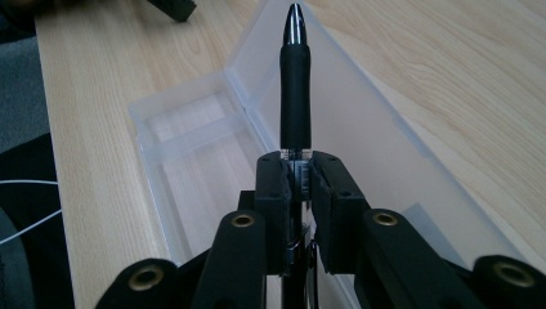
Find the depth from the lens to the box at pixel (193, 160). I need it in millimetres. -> 190 millimetres
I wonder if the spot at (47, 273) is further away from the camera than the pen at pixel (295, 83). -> Yes
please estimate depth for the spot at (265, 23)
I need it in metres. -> 0.253 metres
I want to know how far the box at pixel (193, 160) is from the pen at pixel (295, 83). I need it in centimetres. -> 11.3 centimetres
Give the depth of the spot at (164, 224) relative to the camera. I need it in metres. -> 0.170 metres
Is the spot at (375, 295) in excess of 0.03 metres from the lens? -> Yes
